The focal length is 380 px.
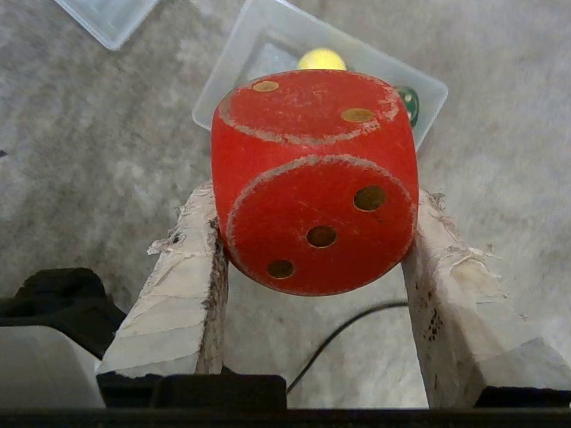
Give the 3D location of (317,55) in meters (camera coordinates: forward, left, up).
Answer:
(0.481, -0.040, 0.200)

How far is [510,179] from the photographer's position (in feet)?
1.75

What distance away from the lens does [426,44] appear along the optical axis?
1.705 ft

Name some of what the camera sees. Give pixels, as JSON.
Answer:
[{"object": "red die", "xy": [316, 184]}]

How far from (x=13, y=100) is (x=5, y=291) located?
0.29 meters

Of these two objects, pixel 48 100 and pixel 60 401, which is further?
pixel 48 100

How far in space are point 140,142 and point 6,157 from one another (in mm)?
207

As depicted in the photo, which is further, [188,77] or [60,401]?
[188,77]

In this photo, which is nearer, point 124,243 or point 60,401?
point 60,401

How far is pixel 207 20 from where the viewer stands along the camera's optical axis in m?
0.53

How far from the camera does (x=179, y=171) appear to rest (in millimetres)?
548

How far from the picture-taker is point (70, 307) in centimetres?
35.6

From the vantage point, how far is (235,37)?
527 millimetres

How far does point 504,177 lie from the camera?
0.53 meters

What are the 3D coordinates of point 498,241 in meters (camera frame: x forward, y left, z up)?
(0.542, -0.301, -0.039)

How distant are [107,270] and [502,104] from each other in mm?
612

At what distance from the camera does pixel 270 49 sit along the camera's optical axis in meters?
0.53

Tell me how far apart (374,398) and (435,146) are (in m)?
0.38
